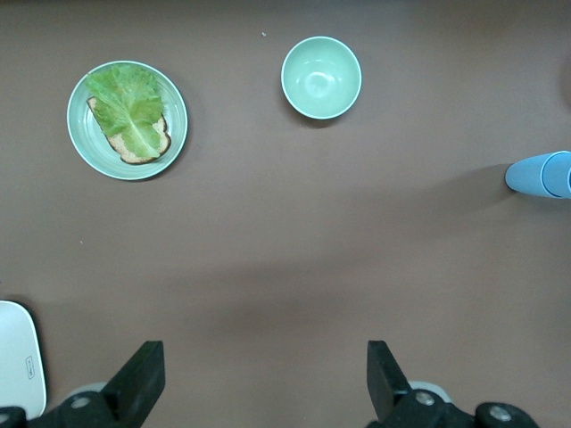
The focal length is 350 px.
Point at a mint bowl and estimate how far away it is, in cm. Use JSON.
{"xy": [322, 78], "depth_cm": 61.0}
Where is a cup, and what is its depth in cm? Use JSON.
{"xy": [524, 176], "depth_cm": 61.4}
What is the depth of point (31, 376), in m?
0.597
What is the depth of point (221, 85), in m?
0.613
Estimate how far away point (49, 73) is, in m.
0.590
